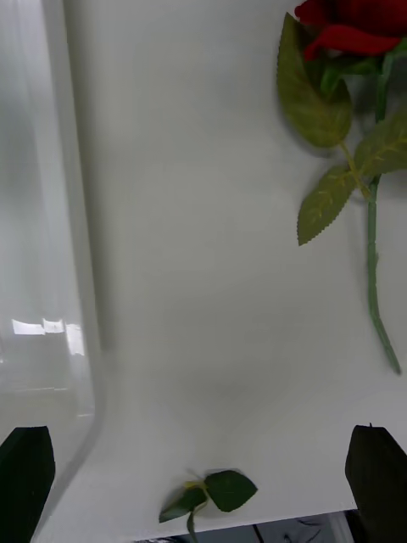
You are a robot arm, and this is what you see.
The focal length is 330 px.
Tell me the distance between the camera and pixel (x=329, y=176). Report lengths in cm.
~21.9 centimetres
Please compute the straight-line distance between pixel (x=296, y=365) and pixel (x=14, y=326). Report lengths in cm.
~21.7 centimetres
From where the camera stands, is pixel (x=297, y=43) or pixel (x=276, y=353) closer?
pixel (x=297, y=43)
Pixel (x=14, y=326) closer than pixel (x=309, y=75)?
nope
